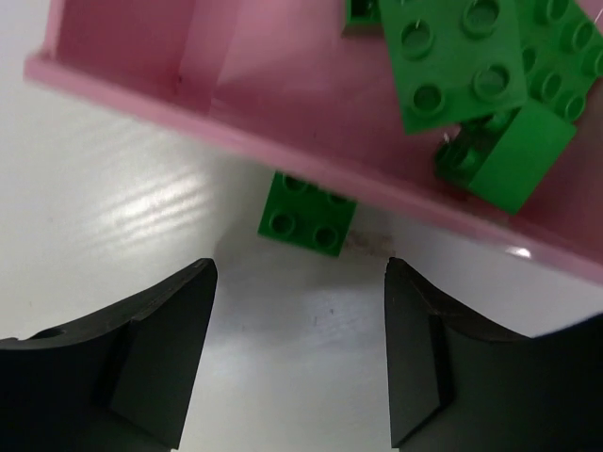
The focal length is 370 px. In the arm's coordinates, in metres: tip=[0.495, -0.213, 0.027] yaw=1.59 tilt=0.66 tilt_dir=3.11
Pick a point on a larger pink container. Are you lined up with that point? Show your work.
Larger pink container: at (284, 113)
Going straight down, the gripper lands at: (286, 265)
Gap right in the image: about 0.000 m
Gap up in the image: about 0.061 m
Image right, in the arm's axes = (cos(yaw), sin(yaw)) = (cos(1.59), sin(1.59)) = (-0.019, 1.000)
Image up, in the arm's axes = (-sin(yaw), cos(yaw)) = (-1.000, -0.019)
Move = gap right * image right + gap up * image up = 0.000 * (-0.019, 1.000) + 0.061 * (-1.000, -0.019) = (-0.061, -0.001) m
Goal = tip + move = (0.495, -0.213) + (-0.061, -0.001) = (0.434, -0.214) m
Distance to move = sqrt((-0.061)^2 + (-0.001)^2) = 0.061 m
Lined up (within 0.02 m)? 0.061 >= 0.02, so no
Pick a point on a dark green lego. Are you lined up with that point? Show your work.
Dark green lego: at (310, 210)
Going straight down, the gripper lands at: (286, 265)
Gap right in the image: about 0.009 m
Gap up in the image: about 0.027 m
Image right, in the arm's axes = (cos(yaw), sin(yaw)) = (cos(1.59), sin(1.59)) = (-0.019, 1.000)
Image up, in the arm's axes = (-sin(yaw), cos(yaw)) = (-1.000, -0.019)
Move = gap right * image right + gap up * image up = 0.009 * (-0.019, 1.000) + 0.027 * (-1.000, -0.019) = (-0.027, 0.008) m
Goal = tip + move = (0.495, -0.213) + (-0.027, 0.008) = (0.468, -0.205) m
Distance to move = sqrt((-0.027)^2 + 0.008^2) = 0.028 m
Lined up (within 0.02 m)? 0.028 >= 0.02, so no
